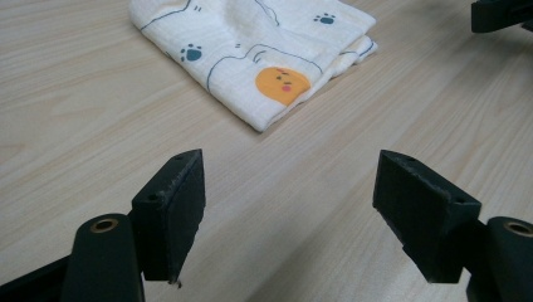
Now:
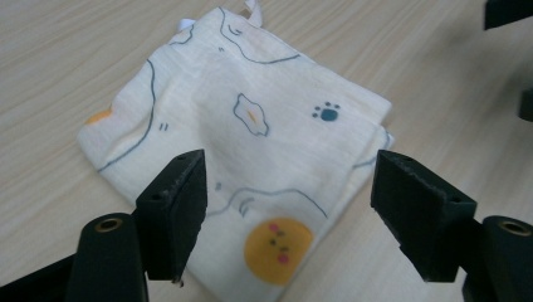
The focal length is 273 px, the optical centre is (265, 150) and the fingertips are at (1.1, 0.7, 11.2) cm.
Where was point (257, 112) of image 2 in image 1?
[271, 13]
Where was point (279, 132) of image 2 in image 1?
[288, 26]
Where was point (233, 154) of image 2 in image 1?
[251, 23]
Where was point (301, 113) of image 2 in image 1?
[305, 18]
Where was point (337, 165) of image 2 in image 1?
[332, 45]
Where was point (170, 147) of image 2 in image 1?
[201, 22]
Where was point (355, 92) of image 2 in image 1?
[348, 9]
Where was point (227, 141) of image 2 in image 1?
[248, 16]
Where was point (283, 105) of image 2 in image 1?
[292, 12]
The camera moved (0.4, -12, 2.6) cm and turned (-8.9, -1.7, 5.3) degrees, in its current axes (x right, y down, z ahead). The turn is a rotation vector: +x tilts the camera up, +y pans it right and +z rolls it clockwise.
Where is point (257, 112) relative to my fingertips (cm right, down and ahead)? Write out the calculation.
Same point in image 1: (271, 13)
Lens distortion: small
Without the rotation = (271, 13) rotated by (8.9, 1.7, -5.3) degrees = (264, -45)
Shift in y = -45 - 112 = -157 px
Pixels from centre = -45 - 150 = -195 px
Depth = (focal length * move down - pixels from centre * move ahead) / shift = (273 * (-12) - (-195) * 2.6) / (-157) = (-3276 - (-507)) / (-157) = -2769 / (-157) = 17.6 cm
Right of the camera = (x - centre x) * depth / focal length = (257 - 265) * 17.6 / 273 = -0.5 cm
Down from the camera = (y - centre y) * depth / focal length = (112 - 150) * 17.6 / 273 = -2.4 cm
Offset = (right, down, depth) - fingertips = (-0.5, -2.4, 17.6) - (1.1, 0.7, 11.2) = (-1.6, -3.1, 6.4) cm
Between the fingers? no
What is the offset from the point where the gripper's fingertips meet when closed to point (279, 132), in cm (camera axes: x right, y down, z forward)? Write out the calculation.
Same point in image 1: (288, 26)
Lens distortion: small
Without the rotation = (288, 26) rotated by (8.9, 1.7, -5.3) degrees = (284, -32)
Shift in y = -32 - 132 = -164 px
Pixels from centre = -32 - 150 = -182 px
Depth = (focal length * move down - pixels from centre * move ahead) / shift = (273 * (-12) - (-182) * 2.6) / (-164) = (-3276 - (-473.2)) / (-164) = -2802.8 / (-164) = 17.1 cm
Right of the camera = (x - centre x) * depth / focal length = (279 - 265) * 17.1 / 273 = 0.9 cm
Down from the camera = (y - centre y) * depth / focal length = (132 - 150) * 17.1 / 273 = -1.1 cm
Offset = (right, down, depth) - fingertips = (0.9, -1.1, 17.1) - (1.1, 0.7, 11.2) = (-0.2, -1.8, 5.9) cm
Between the fingers? no
